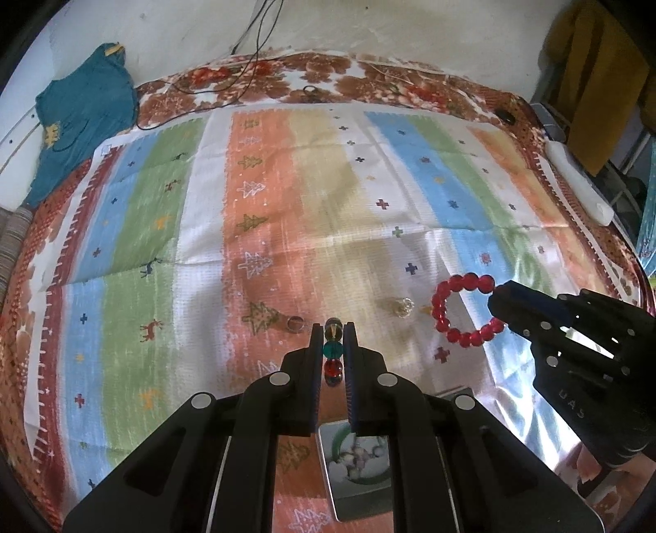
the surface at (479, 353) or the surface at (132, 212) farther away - The surface at (132, 212)
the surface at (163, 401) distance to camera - 19.3 cm
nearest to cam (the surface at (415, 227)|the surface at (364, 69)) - The surface at (415, 227)
